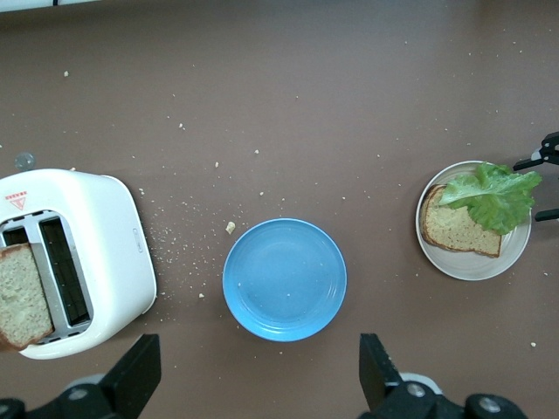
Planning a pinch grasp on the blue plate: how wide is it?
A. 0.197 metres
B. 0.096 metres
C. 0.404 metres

A

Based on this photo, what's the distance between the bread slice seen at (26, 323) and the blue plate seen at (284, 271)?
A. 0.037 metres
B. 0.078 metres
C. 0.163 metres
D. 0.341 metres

D

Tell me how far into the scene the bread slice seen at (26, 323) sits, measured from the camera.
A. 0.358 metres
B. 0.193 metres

A

